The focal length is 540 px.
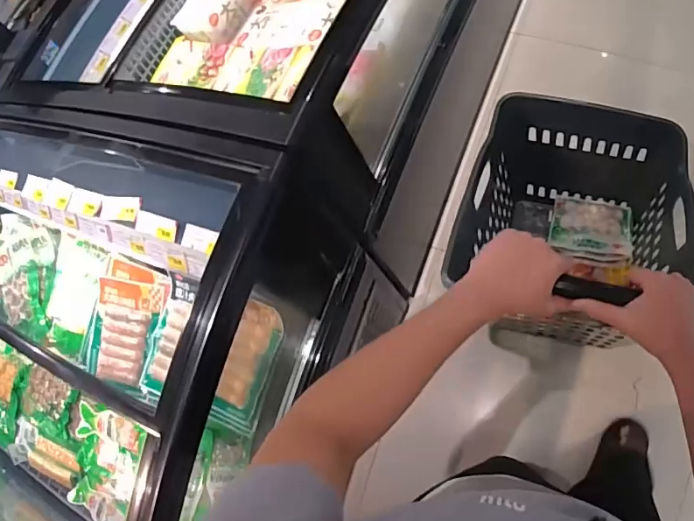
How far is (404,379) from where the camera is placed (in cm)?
43.6

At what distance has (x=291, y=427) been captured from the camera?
387mm

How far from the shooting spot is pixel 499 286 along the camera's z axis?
49.6 cm

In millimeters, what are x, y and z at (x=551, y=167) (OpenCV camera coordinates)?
(456, -217, 1144)

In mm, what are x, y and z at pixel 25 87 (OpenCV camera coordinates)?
(-652, -342, 883)

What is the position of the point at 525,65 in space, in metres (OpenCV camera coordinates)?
(0.499, -0.588, 1.452)

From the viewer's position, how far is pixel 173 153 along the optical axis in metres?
0.771

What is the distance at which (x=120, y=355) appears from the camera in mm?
969

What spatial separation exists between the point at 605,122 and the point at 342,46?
549 mm

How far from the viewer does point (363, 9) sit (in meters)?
0.758

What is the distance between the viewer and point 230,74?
3.648 feet

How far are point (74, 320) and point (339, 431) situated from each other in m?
0.880

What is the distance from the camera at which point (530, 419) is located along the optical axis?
1.270 metres

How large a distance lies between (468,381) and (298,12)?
985mm

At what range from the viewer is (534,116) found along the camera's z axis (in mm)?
1015
